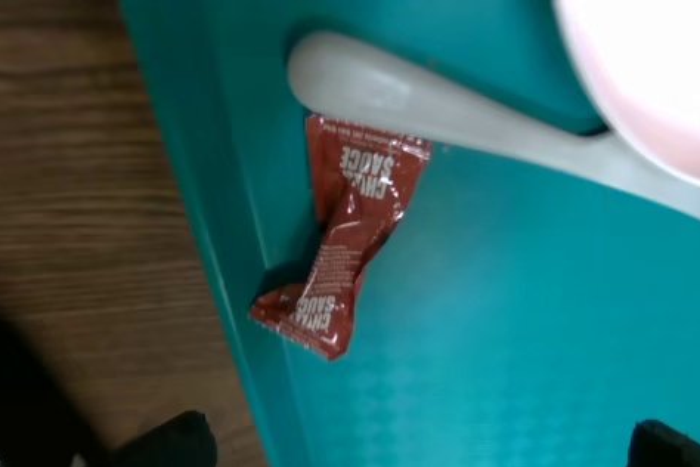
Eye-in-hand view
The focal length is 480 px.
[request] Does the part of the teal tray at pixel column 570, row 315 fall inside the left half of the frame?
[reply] no
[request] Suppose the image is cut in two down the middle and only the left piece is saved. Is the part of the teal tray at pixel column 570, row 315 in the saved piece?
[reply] no
